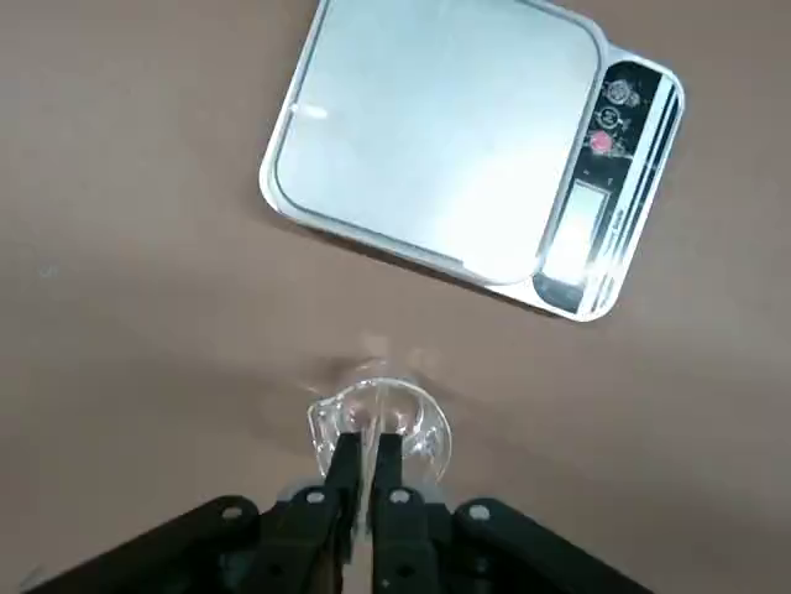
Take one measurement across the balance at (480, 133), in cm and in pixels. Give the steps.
Physical span: about 20.0 cm
Opposite edges: (297, 67), (653, 195)
Span in pixels = sqrt((653 - 297)^2 + (195 - 67)^2) = 378 px
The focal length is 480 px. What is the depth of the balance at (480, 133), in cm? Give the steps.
Depth = focal length * physical span / span in pixels = 480 * 20.0 / 378 = 25.4 cm
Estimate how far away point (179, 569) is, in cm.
9.0
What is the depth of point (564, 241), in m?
0.260
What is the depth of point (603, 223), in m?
0.261
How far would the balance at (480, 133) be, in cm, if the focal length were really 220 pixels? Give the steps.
Depth = focal length * physical span / span in pixels = 220 * 20.0 / 378 = 11.6 cm
